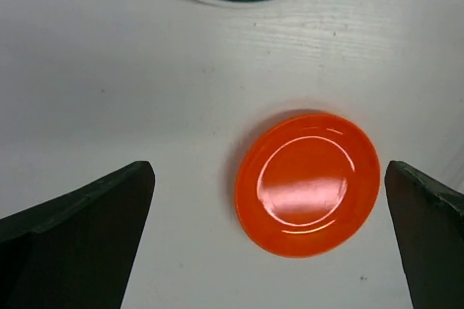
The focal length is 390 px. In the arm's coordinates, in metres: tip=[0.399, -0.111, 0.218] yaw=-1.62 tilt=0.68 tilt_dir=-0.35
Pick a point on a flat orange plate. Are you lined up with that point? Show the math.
Flat orange plate: at (306, 184)
Spot straight below the gripper: (219, 87)
Gap right in the image: about 0.081 m
Gap up in the image: about -0.100 m
Image right, in the arm's axes = (cos(yaw), sin(yaw)) = (cos(-1.62), sin(-1.62)) = (-0.049, -0.999)
Image up, in the arm's axes = (-sin(yaw), cos(yaw)) = (0.999, -0.049)
Move = gap right * image right + gap up * image up = 0.081 * (-0.049, -0.999) + (-0.100) * (0.999, -0.049) = (-0.104, -0.076) m
New position = tip + move = (0.399, -0.111) + (-0.104, -0.076) = (0.295, -0.187) m
Length of the move = sqrt((-0.104)^2 + (-0.076)^2) = 0.129 m
Lined up (within 0.02 m)? 0.129 >= 0.02, so no
